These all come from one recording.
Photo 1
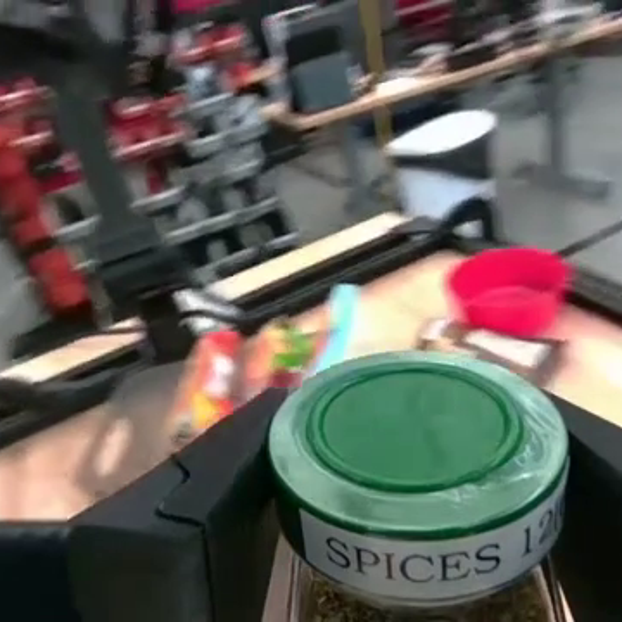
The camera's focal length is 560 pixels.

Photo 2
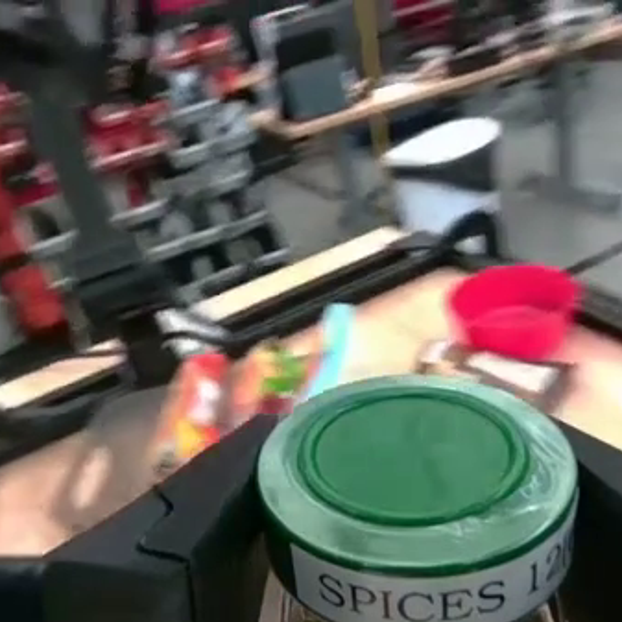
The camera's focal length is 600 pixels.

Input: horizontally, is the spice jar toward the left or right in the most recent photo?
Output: right
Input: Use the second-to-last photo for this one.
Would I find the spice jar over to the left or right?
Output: right
